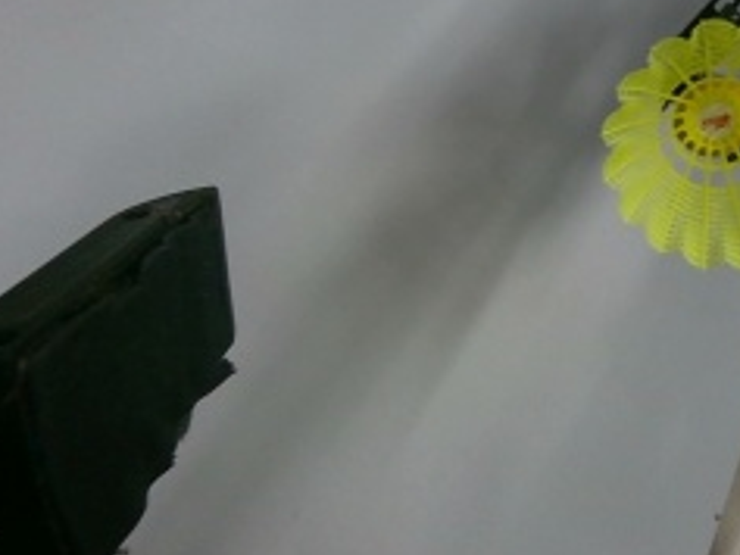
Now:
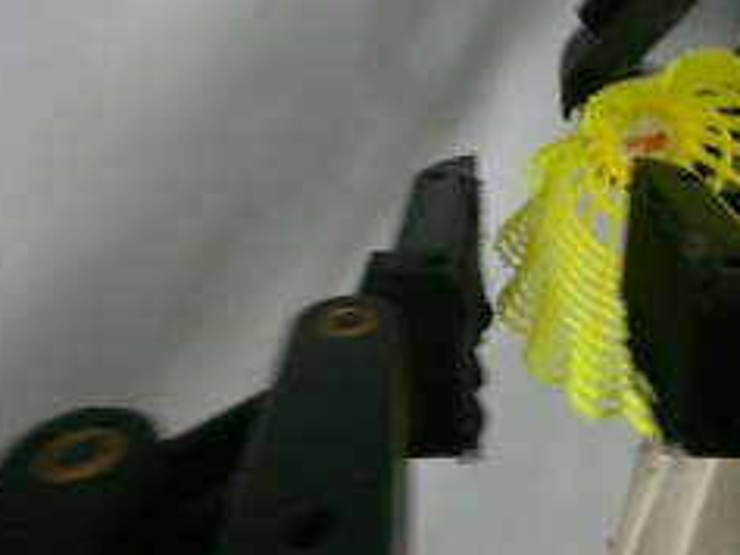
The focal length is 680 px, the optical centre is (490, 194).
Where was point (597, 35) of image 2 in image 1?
moved
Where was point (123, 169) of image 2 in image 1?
[357, 189]
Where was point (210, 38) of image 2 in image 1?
[416, 106]
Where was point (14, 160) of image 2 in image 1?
[293, 179]
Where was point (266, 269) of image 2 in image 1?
[448, 265]
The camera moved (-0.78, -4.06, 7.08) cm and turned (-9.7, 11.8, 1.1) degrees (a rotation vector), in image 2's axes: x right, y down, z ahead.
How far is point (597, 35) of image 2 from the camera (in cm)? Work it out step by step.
In image 1: it moved, so can't triangulate
Depth by eye ~ 14.8 cm
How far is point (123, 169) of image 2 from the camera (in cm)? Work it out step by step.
In image 1: (357, 189)
Lens distortion: small
Without the rotation = (357, 189) rotated by (9.7, -11.8, -1.1) degrees = (198, 72)
Shift in y = 72 - 169 = -97 px
Pixels from centre = 72 - 194 = -122 px
Depth = (focal length * move down - pixels from centre * move ahead) / shift = (680 * (-4.06) - (-122) * 7.08) / (-97) = (-2760.8 - (-863.76)) / (-97) = -1897.04 / (-97) = 19.6 cm
